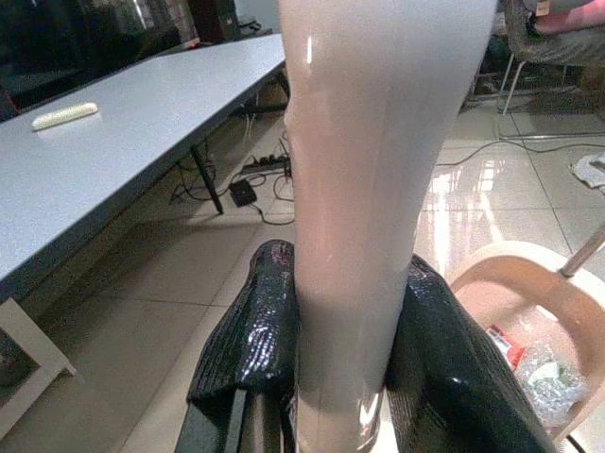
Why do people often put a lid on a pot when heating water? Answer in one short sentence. A lid keeps heat in so the water boils sooner.
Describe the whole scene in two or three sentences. A gripper with black-covered fingers holds a long, pale, glossy object upright in the middle of an indoor room. A long table with a small whitish item on it stands to the left, and cables lie on the tiled floor behind. To the right is a pale pinkish bin with some litter inside, and part of a chair shows in the background.
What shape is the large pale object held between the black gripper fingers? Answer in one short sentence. It is a long, rounded shape, roughly like a cylinder.
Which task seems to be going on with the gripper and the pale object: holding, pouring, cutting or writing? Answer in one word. Holding
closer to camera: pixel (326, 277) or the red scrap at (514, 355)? pixel (326, 277)
